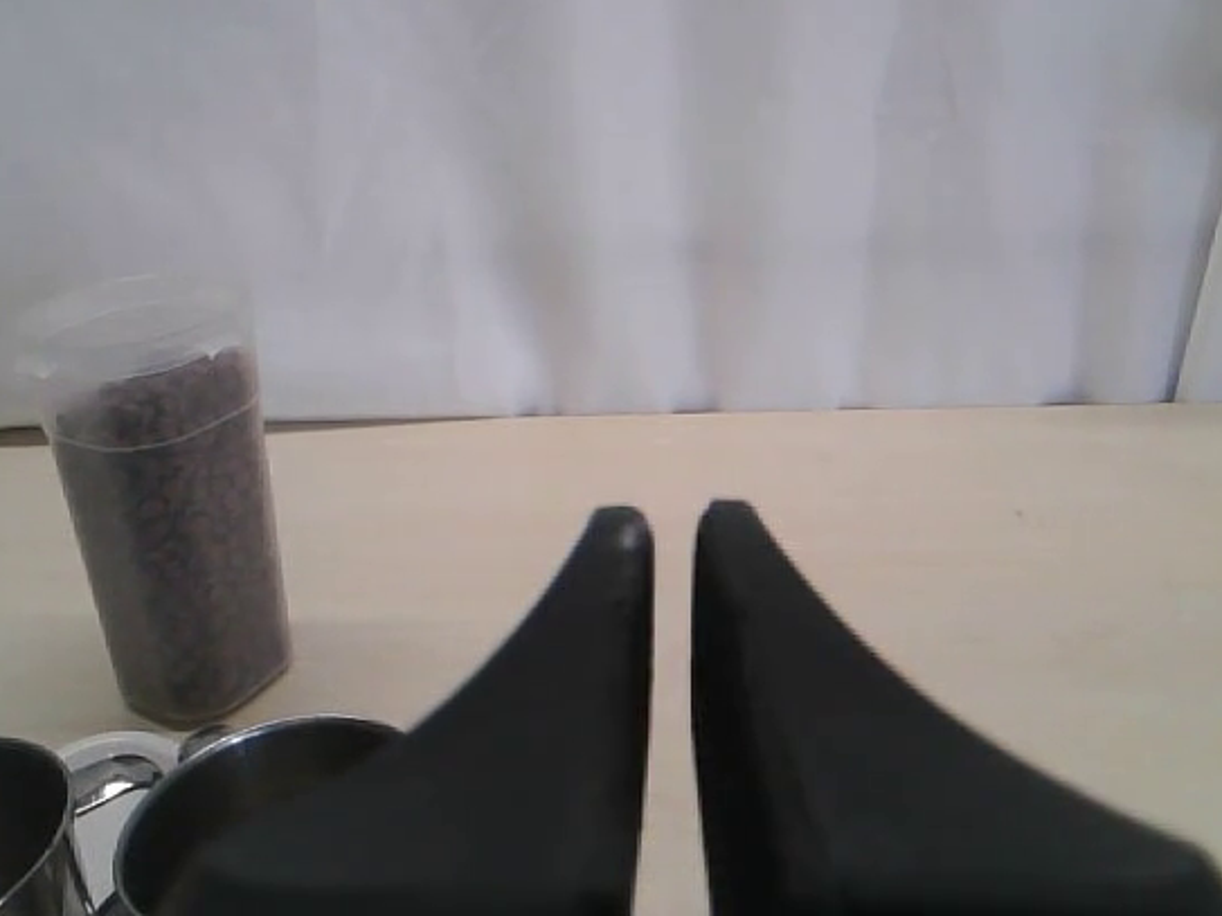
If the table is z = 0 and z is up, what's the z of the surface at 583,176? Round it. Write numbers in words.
sixteen centimetres
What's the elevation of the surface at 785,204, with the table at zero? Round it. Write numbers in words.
fourteen centimetres
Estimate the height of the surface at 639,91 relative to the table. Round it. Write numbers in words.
twenty-one centimetres
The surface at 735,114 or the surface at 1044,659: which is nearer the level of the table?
the surface at 1044,659
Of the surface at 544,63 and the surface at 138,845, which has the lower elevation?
the surface at 138,845
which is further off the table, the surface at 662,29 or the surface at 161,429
the surface at 662,29
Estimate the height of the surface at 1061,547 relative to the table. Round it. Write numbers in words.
zero centimetres
